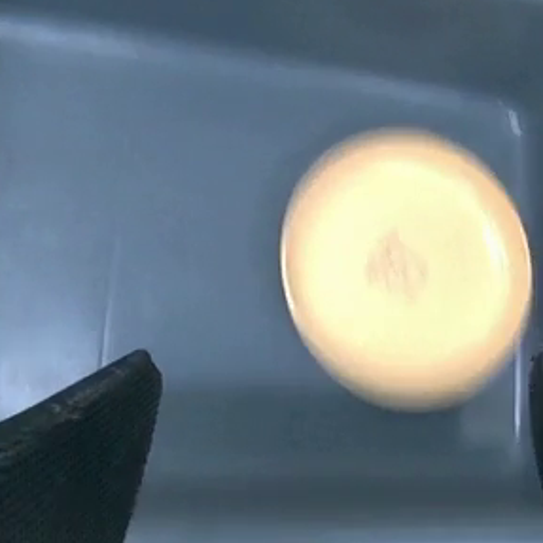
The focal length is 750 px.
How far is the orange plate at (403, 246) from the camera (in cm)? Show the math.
Actual size ~ 21.1 cm
Opposite edges: (406, 131), (406, 407)
Size in the image = 407 - 131 = 276 px
Distance from the camera = focal length * actual size / size in the image = 750 * 21.1 / 276 = 57.3 cm
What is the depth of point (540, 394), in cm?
13.7
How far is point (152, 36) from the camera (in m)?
0.542
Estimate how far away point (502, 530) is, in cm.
42.7
